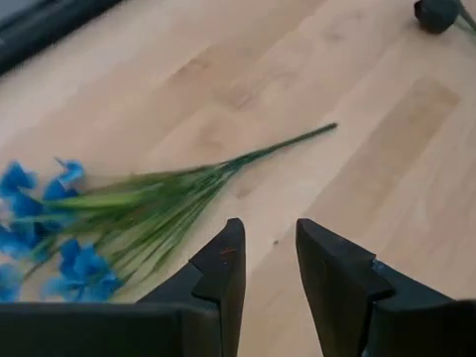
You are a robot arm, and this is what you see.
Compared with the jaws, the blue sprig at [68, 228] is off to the left.
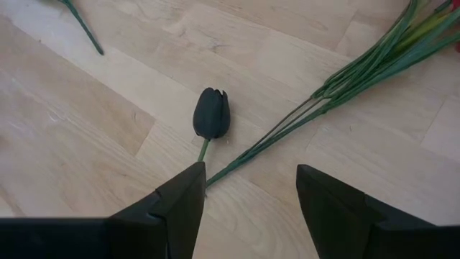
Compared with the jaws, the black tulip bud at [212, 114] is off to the left.
